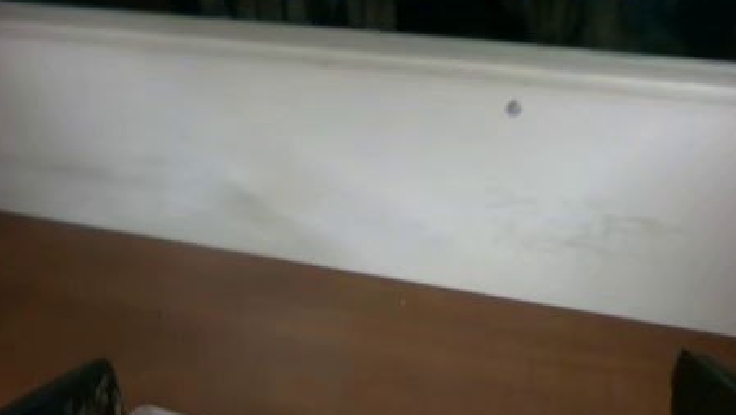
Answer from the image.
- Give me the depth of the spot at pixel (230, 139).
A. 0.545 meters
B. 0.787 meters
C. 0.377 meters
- B
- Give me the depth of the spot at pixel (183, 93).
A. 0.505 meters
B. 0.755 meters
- B
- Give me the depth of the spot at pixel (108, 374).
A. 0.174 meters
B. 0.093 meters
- B
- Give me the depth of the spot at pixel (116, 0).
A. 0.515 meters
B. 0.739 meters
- B
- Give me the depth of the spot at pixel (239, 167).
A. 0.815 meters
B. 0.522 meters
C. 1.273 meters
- A
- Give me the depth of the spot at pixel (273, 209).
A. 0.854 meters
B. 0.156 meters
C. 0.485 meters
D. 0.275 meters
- A
